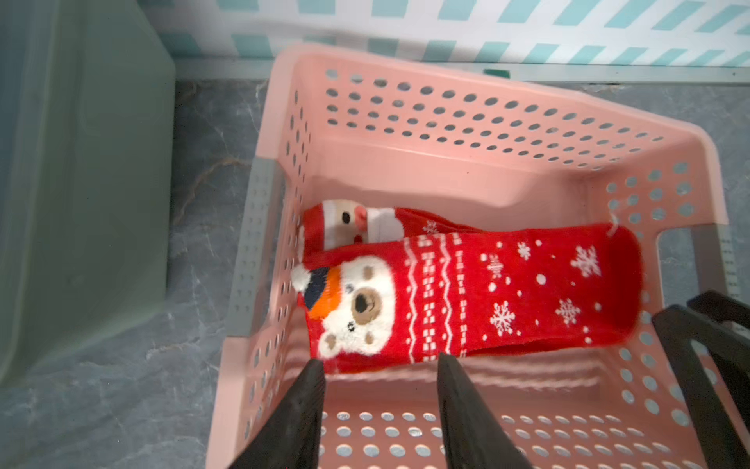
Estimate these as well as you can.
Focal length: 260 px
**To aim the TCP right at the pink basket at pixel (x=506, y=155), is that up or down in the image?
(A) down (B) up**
(B)

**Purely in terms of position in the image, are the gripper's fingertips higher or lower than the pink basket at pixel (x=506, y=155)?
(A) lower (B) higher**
(A)

